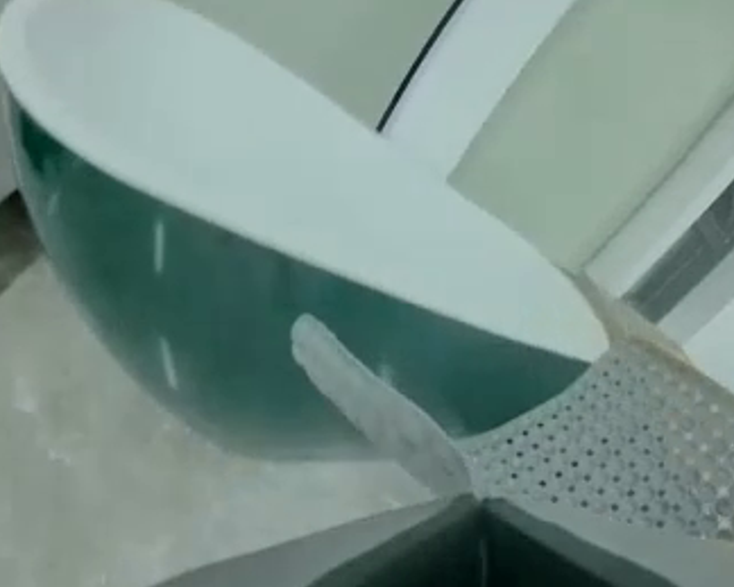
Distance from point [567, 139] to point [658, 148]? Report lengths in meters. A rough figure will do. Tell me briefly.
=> Point [658, 148] and point [567, 139] are 0.41 meters apart.
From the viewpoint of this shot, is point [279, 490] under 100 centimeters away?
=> Yes
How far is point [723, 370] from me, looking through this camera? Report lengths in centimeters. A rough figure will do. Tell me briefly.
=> Point [723, 370] is at a depth of 149 centimeters.
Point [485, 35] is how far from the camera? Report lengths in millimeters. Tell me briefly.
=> Point [485, 35] lies at roughly 723 millimeters from the camera.
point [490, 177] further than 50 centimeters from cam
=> Yes
